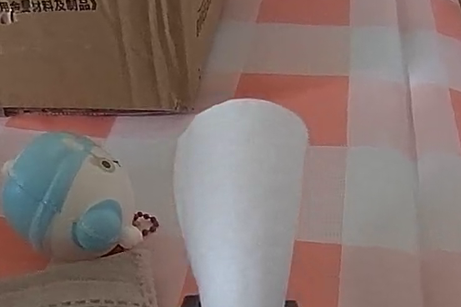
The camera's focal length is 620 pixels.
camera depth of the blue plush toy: 8.1 in.
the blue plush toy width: 1.9 in.
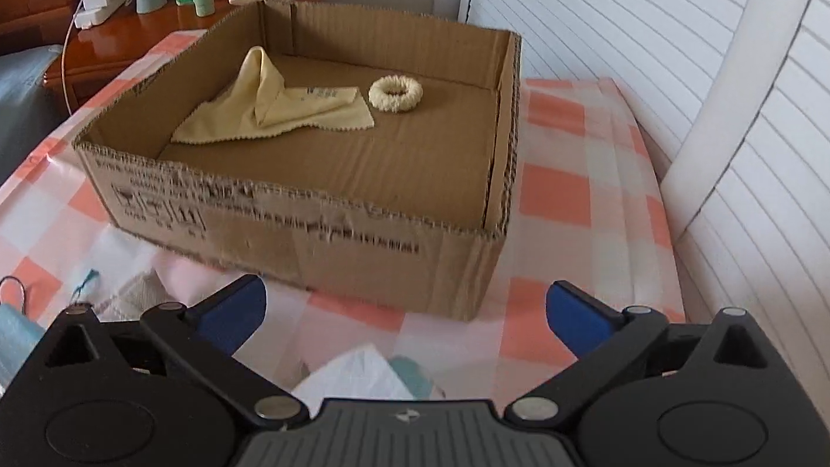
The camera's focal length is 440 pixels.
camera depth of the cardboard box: 7.6 in.
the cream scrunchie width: 1.7 in.
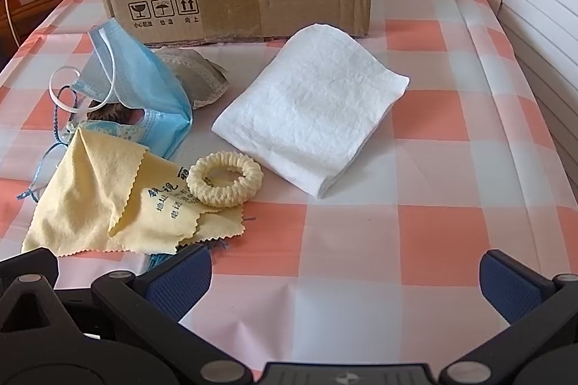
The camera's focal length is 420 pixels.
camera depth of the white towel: 11.3 in.
